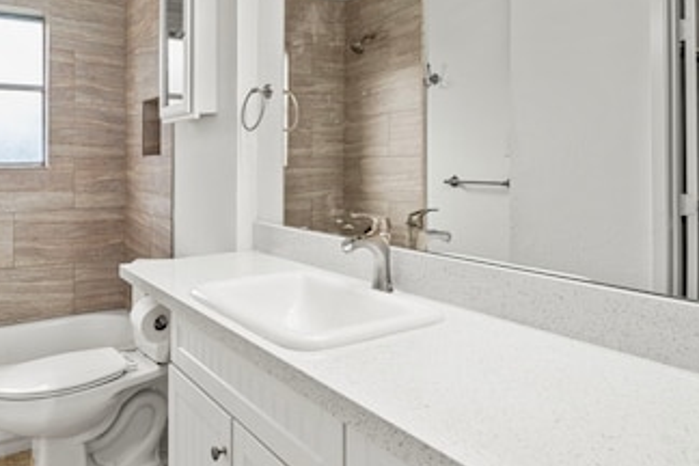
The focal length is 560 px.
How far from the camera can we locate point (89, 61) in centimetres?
312

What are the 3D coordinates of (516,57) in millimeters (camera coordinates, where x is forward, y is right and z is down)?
(1246, 370, -400)

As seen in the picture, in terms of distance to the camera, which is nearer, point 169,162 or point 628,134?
point 628,134

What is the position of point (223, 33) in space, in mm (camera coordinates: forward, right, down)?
(2116, -506, -799)

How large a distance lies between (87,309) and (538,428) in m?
3.08

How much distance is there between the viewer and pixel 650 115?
1030 millimetres

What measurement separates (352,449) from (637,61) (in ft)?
2.75

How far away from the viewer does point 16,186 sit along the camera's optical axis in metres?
2.96

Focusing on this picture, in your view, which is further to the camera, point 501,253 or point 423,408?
point 501,253

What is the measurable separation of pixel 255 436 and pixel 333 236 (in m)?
0.76

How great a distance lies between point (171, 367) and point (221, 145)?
0.94 m

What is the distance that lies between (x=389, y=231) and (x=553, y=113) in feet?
1.92

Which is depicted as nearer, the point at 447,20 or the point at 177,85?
the point at 447,20

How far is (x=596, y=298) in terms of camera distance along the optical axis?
1.06 m

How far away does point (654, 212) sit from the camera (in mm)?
1041

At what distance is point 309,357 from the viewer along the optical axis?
0.96 meters

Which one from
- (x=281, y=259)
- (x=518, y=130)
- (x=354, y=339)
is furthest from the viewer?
(x=281, y=259)

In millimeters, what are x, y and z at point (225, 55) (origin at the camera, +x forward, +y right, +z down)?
(2099, -492, -704)

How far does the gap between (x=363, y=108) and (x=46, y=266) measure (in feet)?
7.59

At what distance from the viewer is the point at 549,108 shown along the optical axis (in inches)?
46.8

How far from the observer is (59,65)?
3.02 metres

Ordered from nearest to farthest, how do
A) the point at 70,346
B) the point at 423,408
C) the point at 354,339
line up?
the point at 423,408 < the point at 354,339 < the point at 70,346

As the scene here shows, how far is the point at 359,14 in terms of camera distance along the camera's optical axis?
1673mm
